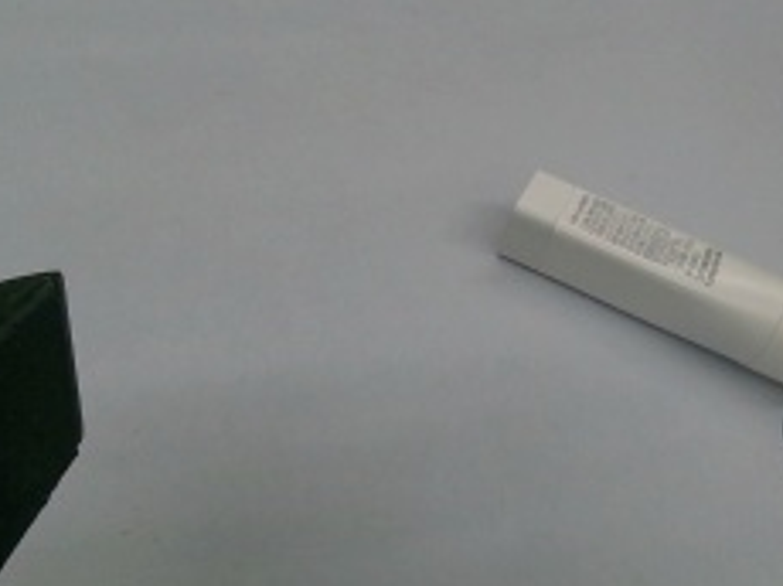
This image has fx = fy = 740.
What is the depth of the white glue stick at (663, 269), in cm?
19.5
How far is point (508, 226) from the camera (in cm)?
20.0
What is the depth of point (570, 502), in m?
0.167
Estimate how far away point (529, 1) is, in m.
0.291
